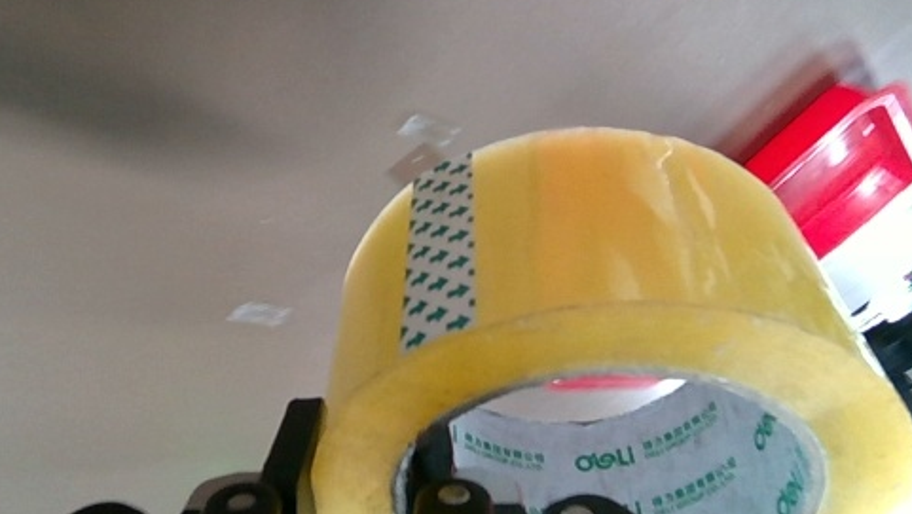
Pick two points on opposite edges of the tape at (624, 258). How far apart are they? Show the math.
True span ≈ 9.0 cm
Opposite edges: (335, 363), (873, 366)
Span in the image = √((873 - 335)² + (366 - 363)²) = 538 px
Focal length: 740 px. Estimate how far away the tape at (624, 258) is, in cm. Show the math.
Depth = focal length · true span / span in the image = 740 · 9.0 / 538 = 12.4 cm
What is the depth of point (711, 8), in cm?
36.6
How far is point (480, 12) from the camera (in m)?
0.292
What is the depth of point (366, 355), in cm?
12.8
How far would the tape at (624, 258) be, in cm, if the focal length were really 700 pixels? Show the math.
Depth = focal length · true span / span in the image = 700 · 9.0 / 538 = 11.7 cm
